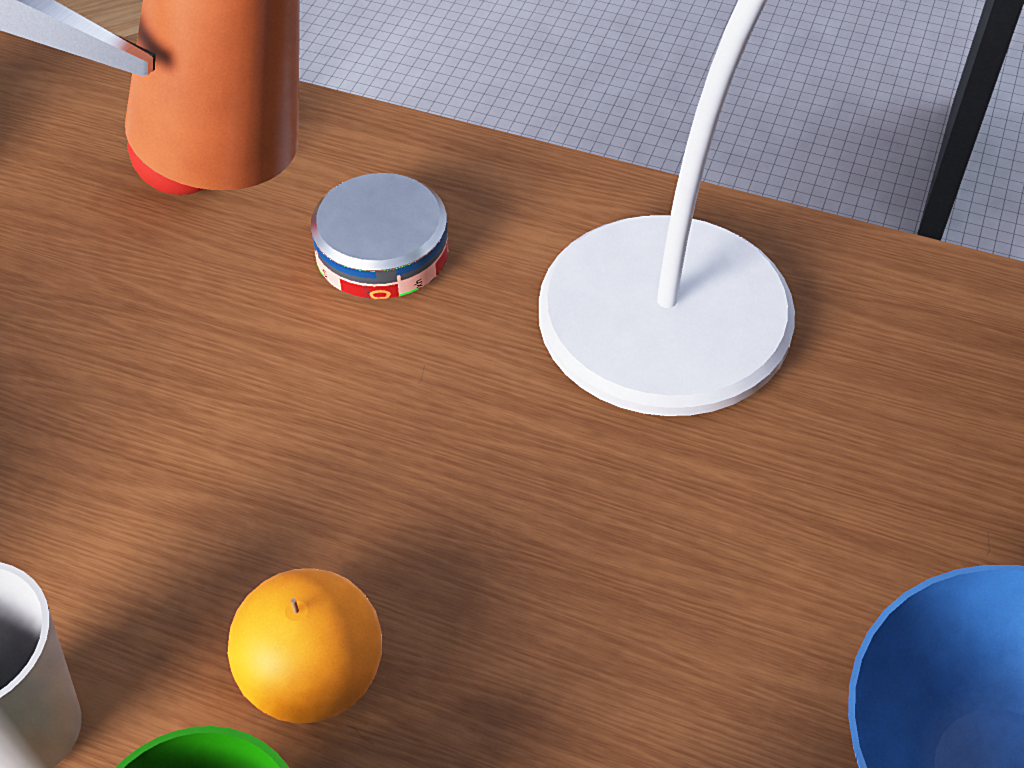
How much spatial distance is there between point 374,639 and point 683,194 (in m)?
0.291

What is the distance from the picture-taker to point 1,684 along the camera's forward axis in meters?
0.667

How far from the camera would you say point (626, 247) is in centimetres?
83.6

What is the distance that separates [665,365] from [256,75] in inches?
13.38

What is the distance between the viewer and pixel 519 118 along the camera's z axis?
2.080 m

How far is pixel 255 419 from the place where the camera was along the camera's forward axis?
0.778m

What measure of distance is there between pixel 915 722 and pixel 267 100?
0.423m

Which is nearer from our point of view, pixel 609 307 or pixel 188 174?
pixel 188 174

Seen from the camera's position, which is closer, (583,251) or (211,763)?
(211,763)

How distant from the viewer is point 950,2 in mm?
2252

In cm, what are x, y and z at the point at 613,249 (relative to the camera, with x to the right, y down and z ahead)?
(6.4, -8.4, 83.5)

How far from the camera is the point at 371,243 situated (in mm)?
817

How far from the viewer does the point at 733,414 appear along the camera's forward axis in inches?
30.63

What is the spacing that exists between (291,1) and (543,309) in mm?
333

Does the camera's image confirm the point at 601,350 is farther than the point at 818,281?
No

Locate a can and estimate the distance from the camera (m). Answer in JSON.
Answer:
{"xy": [380, 236], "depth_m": 0.820}

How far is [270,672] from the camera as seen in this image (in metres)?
0.617

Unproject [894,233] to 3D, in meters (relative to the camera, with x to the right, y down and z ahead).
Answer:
(0.249, -0.098, 0.867)
